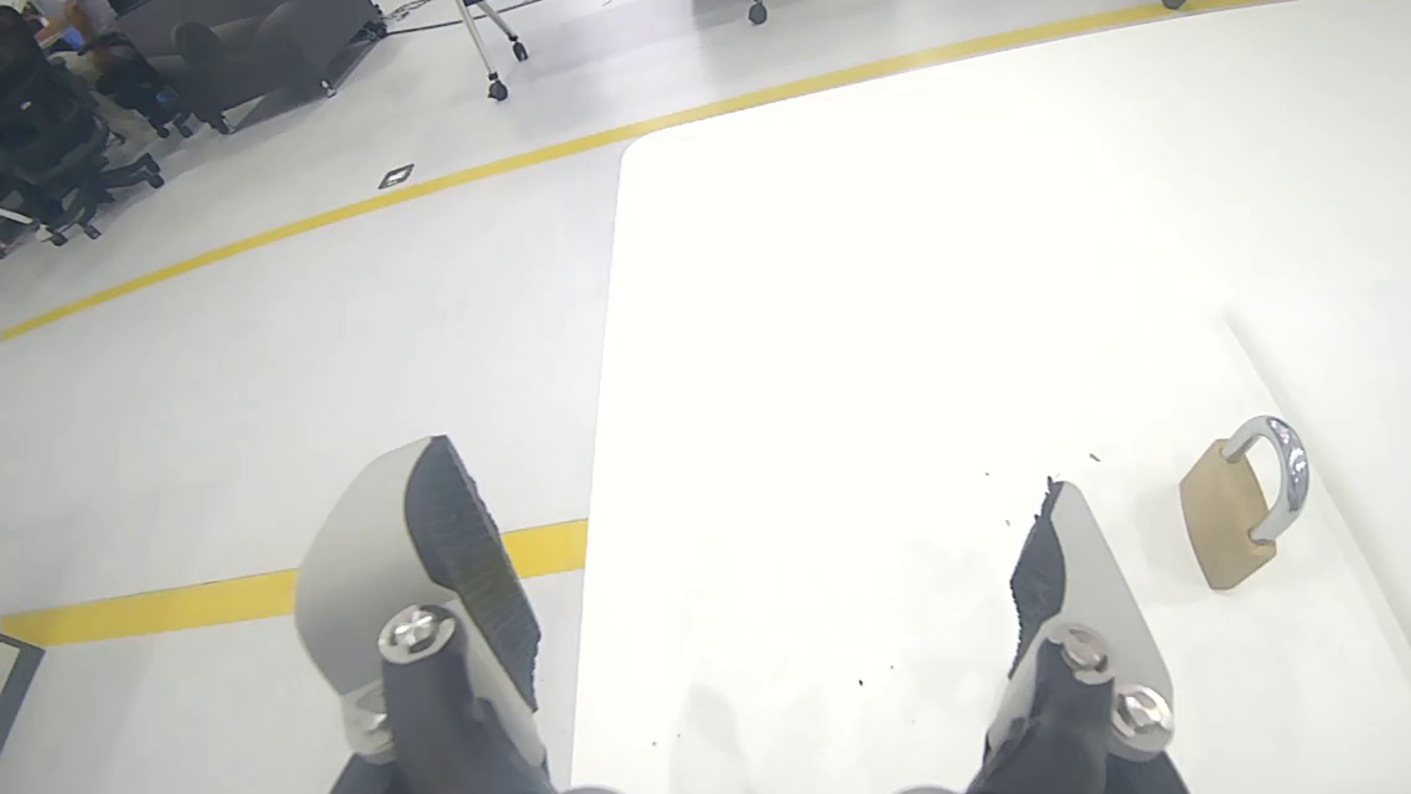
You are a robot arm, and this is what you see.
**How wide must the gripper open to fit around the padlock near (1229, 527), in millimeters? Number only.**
49

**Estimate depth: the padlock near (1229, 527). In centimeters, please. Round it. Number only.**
21

